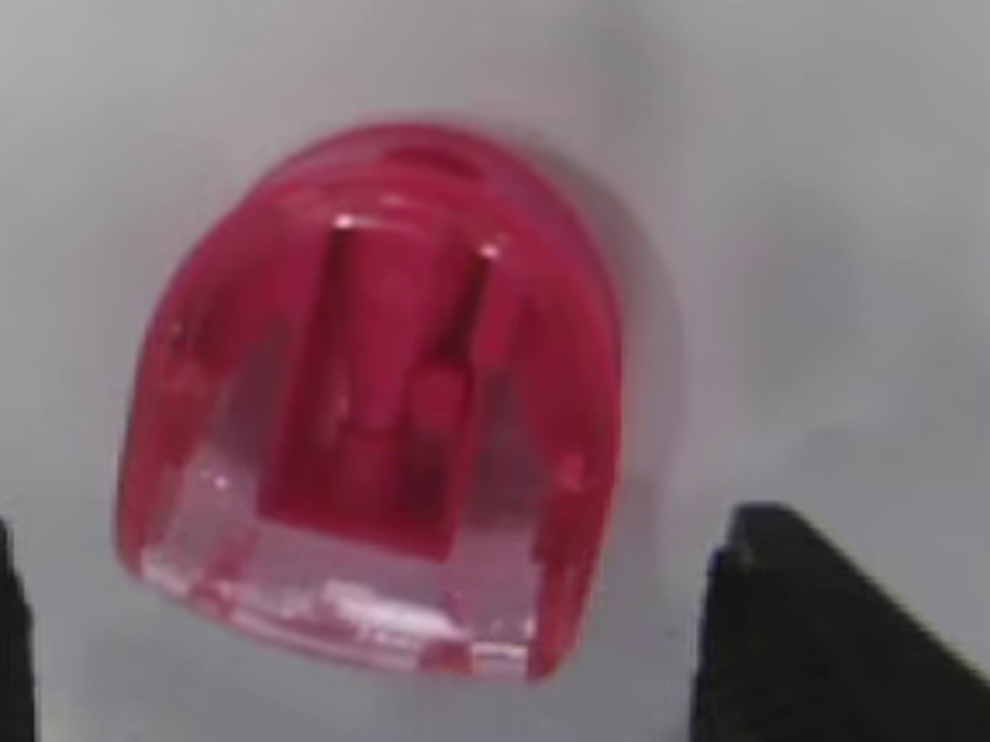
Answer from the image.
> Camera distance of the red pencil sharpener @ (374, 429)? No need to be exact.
13 cm
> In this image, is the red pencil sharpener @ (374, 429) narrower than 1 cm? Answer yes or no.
no
